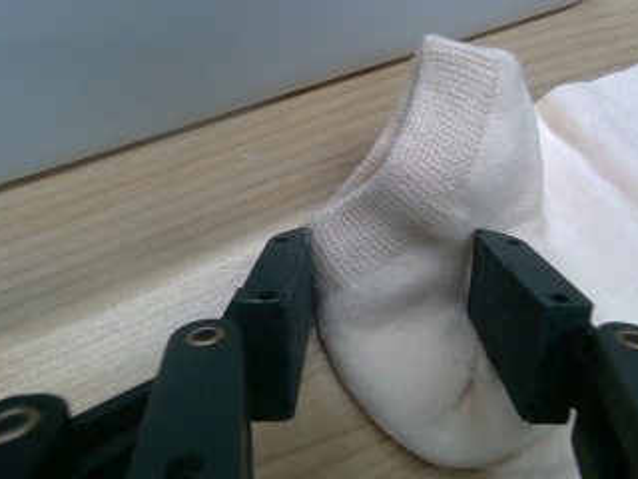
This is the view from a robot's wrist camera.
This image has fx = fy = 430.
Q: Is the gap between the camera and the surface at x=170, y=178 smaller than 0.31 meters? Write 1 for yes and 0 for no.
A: 1
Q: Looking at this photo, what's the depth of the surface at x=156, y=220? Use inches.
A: 4.9
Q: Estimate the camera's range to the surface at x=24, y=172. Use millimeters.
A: 124
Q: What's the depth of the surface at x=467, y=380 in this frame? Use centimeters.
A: 8.5
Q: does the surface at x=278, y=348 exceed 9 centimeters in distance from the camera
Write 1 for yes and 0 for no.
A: 0
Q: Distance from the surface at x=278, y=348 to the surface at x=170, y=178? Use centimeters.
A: 7.8
